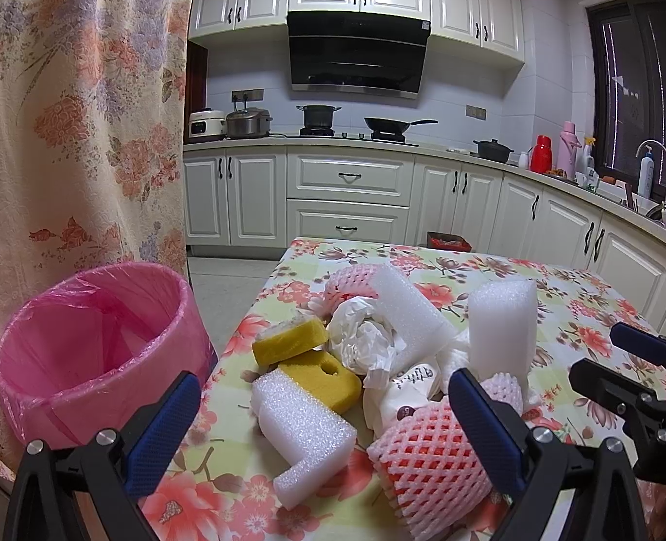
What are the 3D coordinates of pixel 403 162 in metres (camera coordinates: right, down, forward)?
(0.409, -0.627, 1.621)

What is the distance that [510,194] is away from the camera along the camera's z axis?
1.511 metres

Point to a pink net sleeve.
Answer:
[429, 464]

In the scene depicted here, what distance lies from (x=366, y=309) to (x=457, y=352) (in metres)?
0.094

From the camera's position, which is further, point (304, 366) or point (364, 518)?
point (304, 366)

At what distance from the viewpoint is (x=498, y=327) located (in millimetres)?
202

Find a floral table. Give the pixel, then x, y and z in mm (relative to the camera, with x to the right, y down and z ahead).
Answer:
(569, 280), at (537, 13, 523)

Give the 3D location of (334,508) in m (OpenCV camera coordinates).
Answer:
(0.002, 0.162, 0.157)

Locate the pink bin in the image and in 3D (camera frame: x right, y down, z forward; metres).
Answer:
(98, 349), at (-0.328, 0.105, 0.314)

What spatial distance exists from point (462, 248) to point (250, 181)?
4.276 feet

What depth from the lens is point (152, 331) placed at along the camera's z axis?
0.348 m

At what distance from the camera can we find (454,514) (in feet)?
0.407

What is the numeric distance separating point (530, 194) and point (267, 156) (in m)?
1.486

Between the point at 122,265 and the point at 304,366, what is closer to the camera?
the point at 304,366

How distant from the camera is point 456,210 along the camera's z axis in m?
1.712

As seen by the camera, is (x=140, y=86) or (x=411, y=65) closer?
(x=140, y=86)

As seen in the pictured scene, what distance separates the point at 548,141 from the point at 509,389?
1.770 meters

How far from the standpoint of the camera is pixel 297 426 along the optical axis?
0.560ft

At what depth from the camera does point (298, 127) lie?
2.044 meters

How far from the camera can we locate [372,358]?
0.203 metres
